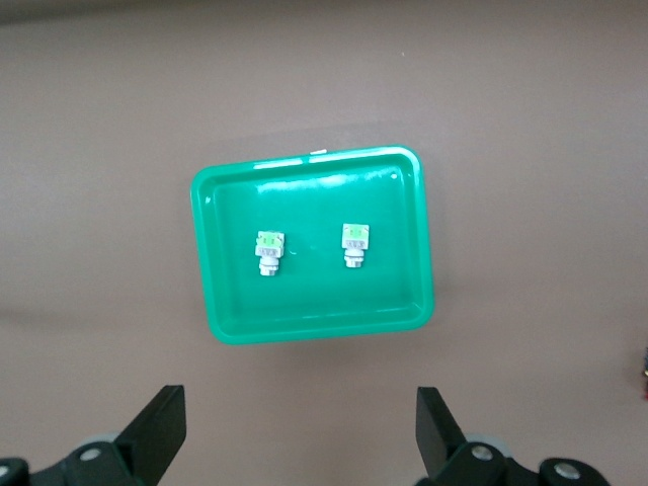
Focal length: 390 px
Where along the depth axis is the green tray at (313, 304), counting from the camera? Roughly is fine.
60 centimetres

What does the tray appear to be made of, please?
Shiny plastic

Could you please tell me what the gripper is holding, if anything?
Nothing; the gripper is empty.

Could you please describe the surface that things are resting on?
Things are resting on a plain, smooth, brownish-grey surface.

